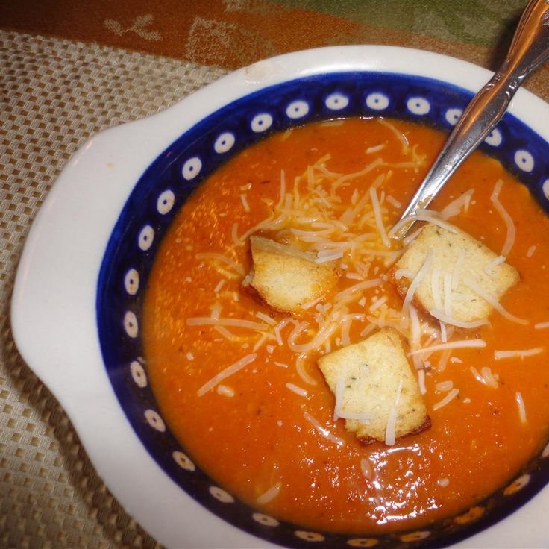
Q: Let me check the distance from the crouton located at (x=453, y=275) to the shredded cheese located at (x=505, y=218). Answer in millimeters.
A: 22 mm
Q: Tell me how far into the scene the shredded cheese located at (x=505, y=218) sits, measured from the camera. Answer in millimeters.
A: 208 mm
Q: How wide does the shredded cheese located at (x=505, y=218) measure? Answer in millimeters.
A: 2 mm
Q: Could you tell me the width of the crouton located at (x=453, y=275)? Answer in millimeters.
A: 21 mm
